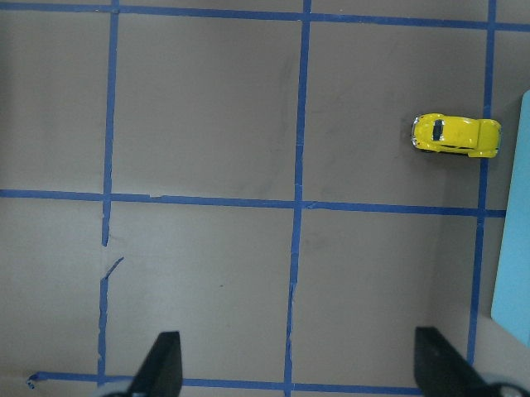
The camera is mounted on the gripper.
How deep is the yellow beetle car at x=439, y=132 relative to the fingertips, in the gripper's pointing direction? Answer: About 31.5 centimeters
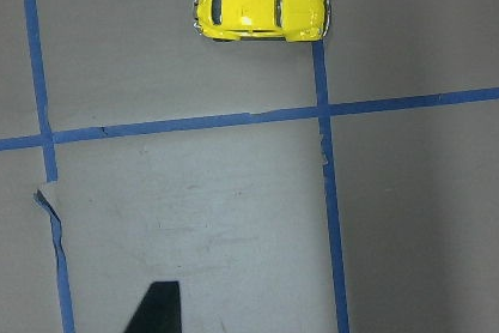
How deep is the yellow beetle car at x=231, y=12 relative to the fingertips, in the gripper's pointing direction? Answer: About 30.2 centimeters
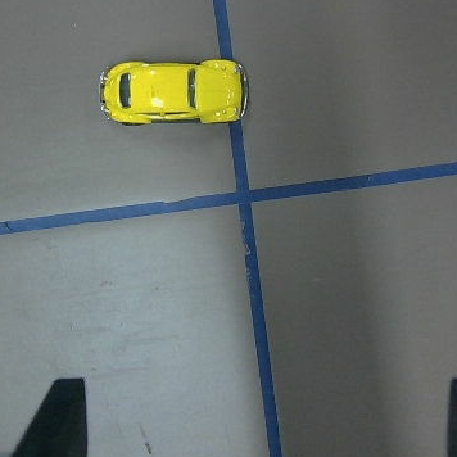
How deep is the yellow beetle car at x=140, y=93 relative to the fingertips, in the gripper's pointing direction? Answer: About 29.9 centimeters
